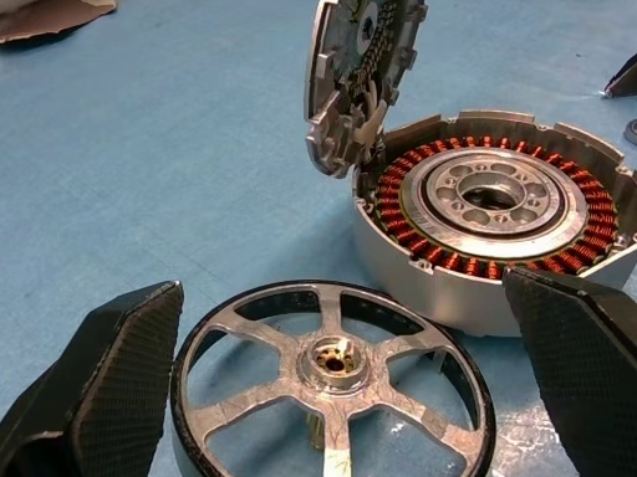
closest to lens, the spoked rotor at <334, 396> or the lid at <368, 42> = the spoked rotor
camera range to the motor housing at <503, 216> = 16.0 cm
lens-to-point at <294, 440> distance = 14.4 cm
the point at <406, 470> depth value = 13.9 cm
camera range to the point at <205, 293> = 18.4 cm
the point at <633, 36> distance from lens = 32.1 cm
